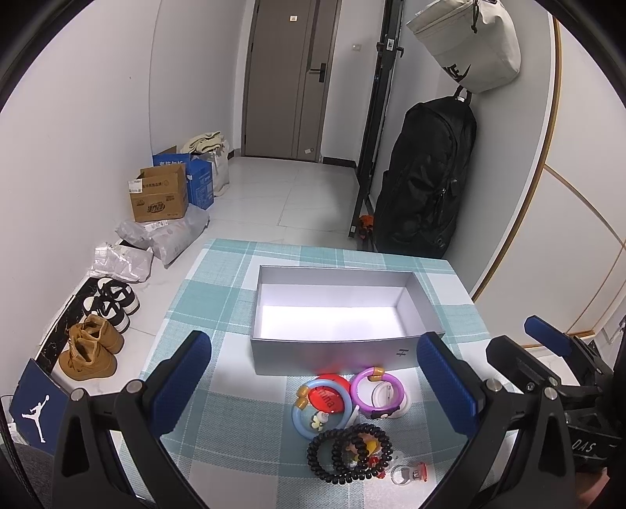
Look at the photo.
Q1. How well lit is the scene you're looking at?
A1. Bright and evenly lit.

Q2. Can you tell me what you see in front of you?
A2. I see a table with a checked cloth holding an open grey box and a small pile of bracelets and trinkets, with my two grippers on either side and a hallway with shoes, boxes, bags and a closed door beyond.

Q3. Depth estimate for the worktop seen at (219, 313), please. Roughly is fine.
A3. 27 cm

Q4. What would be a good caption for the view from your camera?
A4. Two robot grippers reach toward colourful bracelets beside an empty box on a checked tablecloth.

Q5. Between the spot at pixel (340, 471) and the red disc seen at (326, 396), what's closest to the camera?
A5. the spot at pixel (340, 471)

